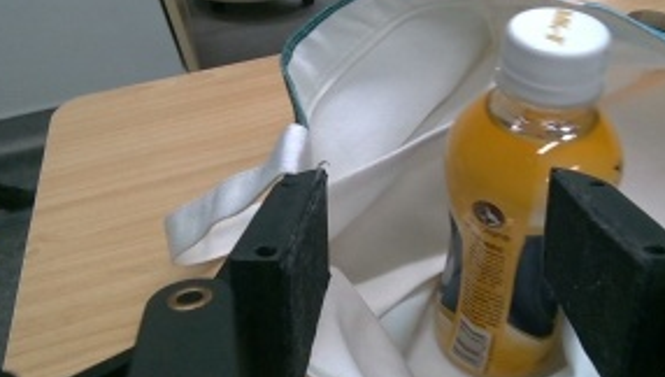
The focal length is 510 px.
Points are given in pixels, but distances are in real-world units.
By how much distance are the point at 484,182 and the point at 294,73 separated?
0.102 m

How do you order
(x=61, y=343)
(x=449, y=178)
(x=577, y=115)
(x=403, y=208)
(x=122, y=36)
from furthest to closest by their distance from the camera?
(x=122, y=36), (x=61, y=343), (x=403, y=208), (x=449, y=178), (x=577, y=115)

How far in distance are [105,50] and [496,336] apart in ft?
4.541

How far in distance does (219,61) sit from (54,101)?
471 mm

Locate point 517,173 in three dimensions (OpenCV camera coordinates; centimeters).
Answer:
(5.7, -0.5, 15.0)

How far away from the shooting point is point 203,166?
14.45 inches

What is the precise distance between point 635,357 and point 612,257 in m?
0.014

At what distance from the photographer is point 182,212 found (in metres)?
0.250

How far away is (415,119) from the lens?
248mm

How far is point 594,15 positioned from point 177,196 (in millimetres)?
270

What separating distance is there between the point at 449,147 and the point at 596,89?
50 mm

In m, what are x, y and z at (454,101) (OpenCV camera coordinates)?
(0.063, -0.045, 0.252)

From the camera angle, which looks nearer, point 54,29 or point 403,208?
point 403,208

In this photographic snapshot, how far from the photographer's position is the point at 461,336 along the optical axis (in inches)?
8.71

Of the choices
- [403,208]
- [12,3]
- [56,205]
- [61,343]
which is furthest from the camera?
[12,3]

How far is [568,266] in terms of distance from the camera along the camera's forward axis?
8.7 centimetres

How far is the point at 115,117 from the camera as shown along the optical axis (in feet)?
1.384

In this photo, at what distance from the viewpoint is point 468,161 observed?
0.160 meters

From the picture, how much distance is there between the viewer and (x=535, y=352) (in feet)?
0.697

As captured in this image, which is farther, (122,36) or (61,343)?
(122,36)

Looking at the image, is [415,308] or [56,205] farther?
[56,205]

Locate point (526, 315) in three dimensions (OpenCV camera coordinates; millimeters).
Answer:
(79, 51, 197)

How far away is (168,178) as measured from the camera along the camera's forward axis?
36.1 centimetres
